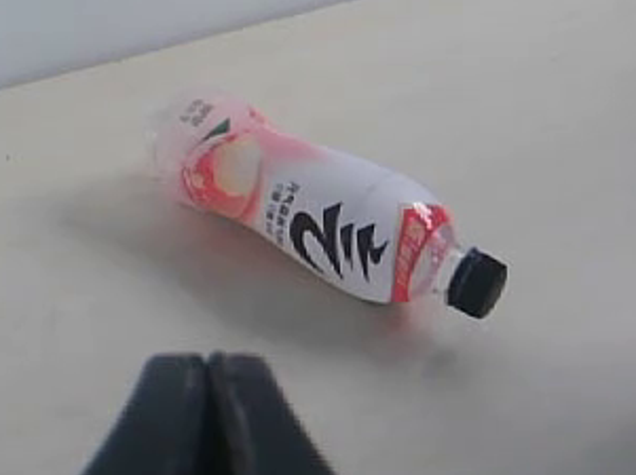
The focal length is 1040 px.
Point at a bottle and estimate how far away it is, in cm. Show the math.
Position in the image: (347, 216)
Edges: (156, 124), (500, 296)
Size in pixels = √((500 − 156)² + (296 − 124)²) = 385 px
True size ≈ 20.4 cm
Distance from the camera = focal length × true size ÷ size in pixels = 1040 × 20.4 ÷ 385 = 55.1 cm
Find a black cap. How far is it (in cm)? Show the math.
Position in the image: (478, 275)
Edges: (462, 312), (490, 257)
Size in pixels = √((490 − 462)² + (312 − 257)²) = 62 px
True size ≈ 2.9 cm
Distance from the camera = focal length × true size ÷ size in pixels = 1040 × 2.9 ÷ 62 = 48.6 cm
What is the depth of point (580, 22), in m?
0.799
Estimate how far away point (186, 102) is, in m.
0.574
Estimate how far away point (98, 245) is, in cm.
56.8
